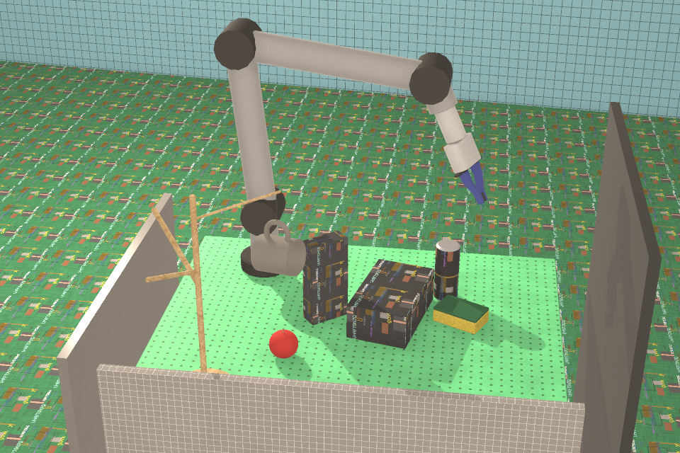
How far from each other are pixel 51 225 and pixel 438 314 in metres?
2.210

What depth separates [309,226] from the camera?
407.7 centimetres

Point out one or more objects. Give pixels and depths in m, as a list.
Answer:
- box (325, 277): 2.271 m
- mug (278, 252): 1.921 m

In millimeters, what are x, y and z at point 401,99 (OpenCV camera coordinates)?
(305, -625, 5298)

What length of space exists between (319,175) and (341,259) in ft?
7.355

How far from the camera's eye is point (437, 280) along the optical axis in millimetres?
2377

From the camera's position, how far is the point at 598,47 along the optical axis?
5.020 m

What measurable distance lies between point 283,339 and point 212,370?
6.11 inches

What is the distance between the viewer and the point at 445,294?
2.381 m

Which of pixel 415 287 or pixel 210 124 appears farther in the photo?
pixel 210 124

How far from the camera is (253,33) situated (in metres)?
2.272

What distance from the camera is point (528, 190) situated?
14.346 ft

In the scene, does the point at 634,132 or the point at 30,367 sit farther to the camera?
the point at 634,132

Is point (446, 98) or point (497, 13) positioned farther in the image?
point (497, 13)

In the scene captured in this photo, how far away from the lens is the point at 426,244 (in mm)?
3953

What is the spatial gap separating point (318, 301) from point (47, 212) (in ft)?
7.194

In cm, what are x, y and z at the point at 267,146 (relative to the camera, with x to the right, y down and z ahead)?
(-16.1, -17.8, 238.7)

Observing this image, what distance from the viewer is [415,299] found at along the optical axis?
2249 mm
